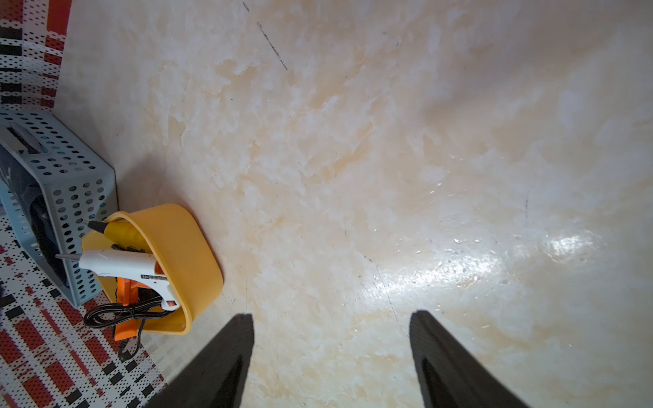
With respect to the gripper tips, the lateral displacement of the glue gun at (120,264) is 0.239 m to the left.
The along-axis distance from the fingertips to the glue gun at (120,264) works out to 0.139 m.
